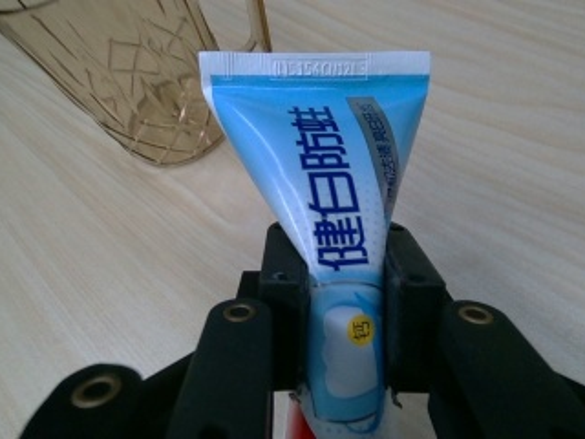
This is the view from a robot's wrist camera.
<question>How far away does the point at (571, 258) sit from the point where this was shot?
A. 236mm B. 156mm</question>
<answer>B.</answer>
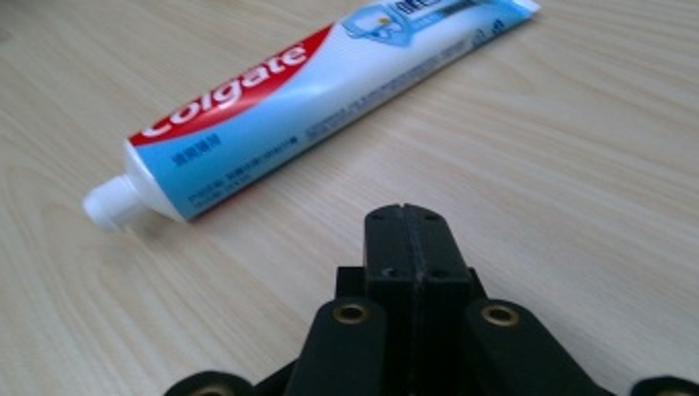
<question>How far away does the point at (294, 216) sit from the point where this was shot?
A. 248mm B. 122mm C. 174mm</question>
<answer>C.</answer>
